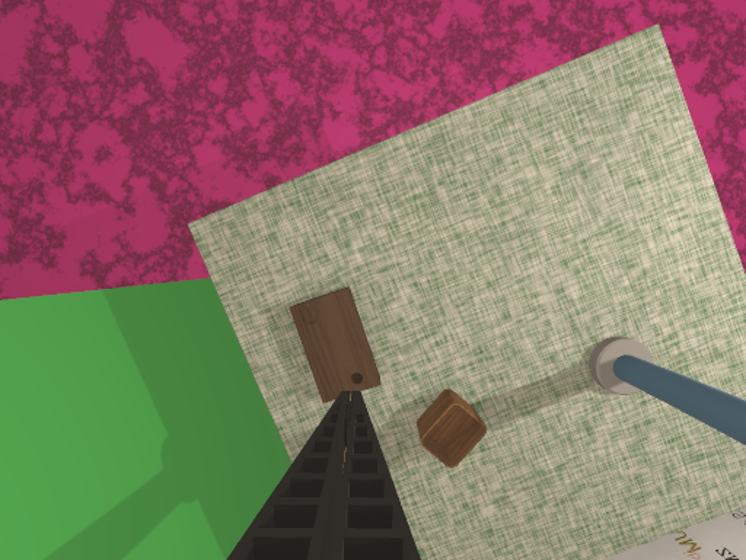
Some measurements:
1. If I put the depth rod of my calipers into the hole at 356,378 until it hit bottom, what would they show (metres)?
0.019
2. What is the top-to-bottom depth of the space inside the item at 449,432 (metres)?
0.051
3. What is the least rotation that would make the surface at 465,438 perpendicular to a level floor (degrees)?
2
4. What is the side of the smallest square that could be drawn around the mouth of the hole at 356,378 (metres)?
0.018
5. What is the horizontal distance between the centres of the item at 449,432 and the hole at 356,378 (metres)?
0.165
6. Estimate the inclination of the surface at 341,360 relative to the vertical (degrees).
90
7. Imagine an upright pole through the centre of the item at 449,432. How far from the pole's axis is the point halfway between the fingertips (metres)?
0.226
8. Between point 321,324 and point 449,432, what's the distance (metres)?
0.277
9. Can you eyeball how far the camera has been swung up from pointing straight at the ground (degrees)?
4
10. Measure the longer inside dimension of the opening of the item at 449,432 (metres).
0.080
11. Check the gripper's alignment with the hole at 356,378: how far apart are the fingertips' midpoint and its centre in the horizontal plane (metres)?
0.112
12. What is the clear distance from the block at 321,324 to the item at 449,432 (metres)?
0.092
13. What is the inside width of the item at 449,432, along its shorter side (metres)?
0.063
